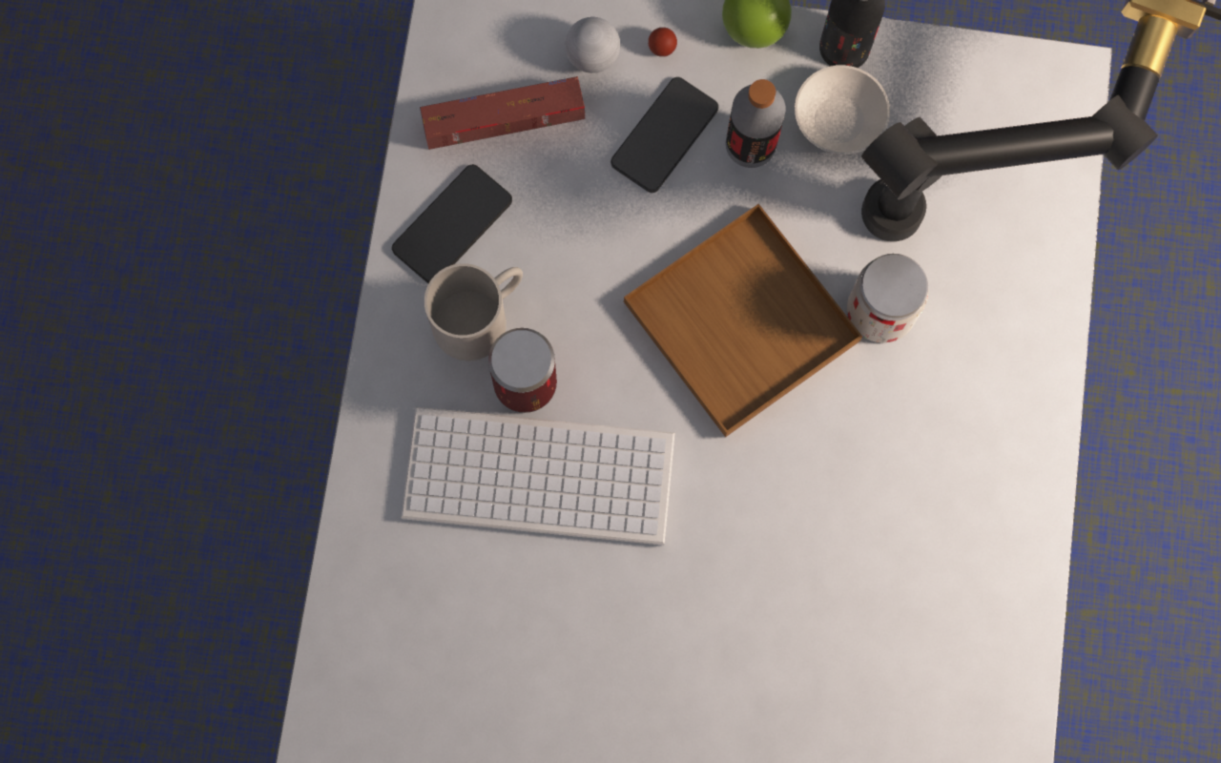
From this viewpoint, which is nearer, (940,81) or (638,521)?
(638,521)

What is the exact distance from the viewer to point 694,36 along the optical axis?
2251 millimetres

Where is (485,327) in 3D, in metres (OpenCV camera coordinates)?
(-0.147, -0.063, 2.157)

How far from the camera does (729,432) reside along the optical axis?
211.6cm

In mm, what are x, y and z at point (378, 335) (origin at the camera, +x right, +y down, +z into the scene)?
(-272, -54, 2158)

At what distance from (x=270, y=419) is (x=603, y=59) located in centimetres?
90.2

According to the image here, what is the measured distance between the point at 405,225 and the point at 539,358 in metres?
0.28

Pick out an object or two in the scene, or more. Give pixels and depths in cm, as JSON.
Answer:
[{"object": "bowl", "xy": [841, 110], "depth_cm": 222.5}, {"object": "keyboard", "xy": [538, 476], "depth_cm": 210.2}]

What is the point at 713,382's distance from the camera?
84.40 inches

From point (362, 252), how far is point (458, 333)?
0.74 meters

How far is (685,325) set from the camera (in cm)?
216.0

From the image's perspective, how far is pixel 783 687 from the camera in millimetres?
2064

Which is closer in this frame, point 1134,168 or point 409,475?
point 409,475

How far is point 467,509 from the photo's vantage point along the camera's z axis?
2.09 metres

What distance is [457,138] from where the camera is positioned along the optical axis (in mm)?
2198

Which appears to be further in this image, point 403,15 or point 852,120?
point 403,15

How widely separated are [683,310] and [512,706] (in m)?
0.50

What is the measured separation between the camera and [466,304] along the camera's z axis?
216.3 cm
